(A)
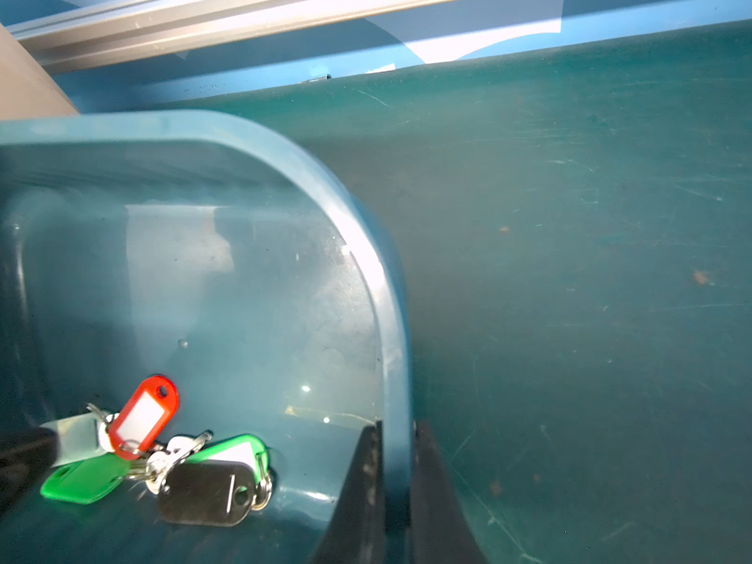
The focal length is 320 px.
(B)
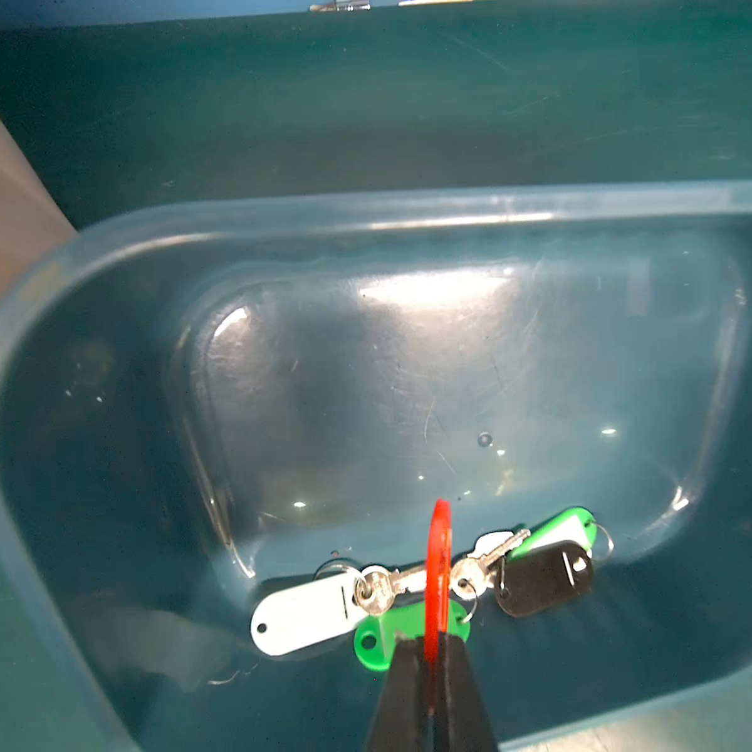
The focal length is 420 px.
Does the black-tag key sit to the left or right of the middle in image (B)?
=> right
